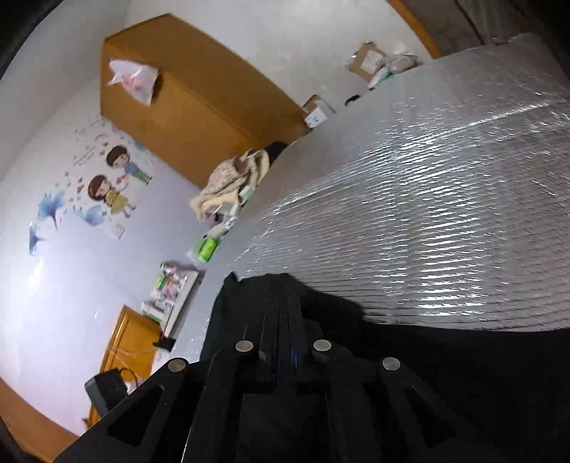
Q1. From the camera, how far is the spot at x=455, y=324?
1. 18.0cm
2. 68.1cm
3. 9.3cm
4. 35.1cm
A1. 3. 9.3cm

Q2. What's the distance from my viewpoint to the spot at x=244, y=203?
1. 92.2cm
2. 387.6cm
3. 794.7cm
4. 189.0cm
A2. 1. 92.2cm

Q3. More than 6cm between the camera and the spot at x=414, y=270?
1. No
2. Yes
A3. 2. Yes

